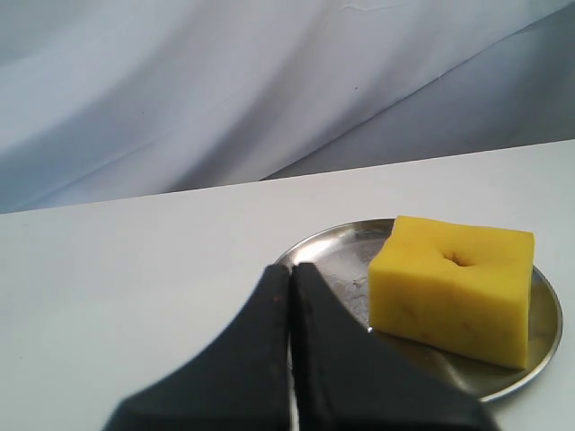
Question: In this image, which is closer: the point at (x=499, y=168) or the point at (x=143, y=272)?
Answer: the point at (x=143, y=272)

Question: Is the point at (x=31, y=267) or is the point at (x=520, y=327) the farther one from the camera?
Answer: the point at (x=31, y=267)

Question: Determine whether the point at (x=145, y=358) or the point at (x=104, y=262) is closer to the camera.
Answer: the point at (x=145, y=358)

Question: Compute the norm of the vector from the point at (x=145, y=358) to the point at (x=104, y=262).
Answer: 177 millimeters

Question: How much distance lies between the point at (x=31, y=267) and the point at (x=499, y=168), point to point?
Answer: 591 millimeters

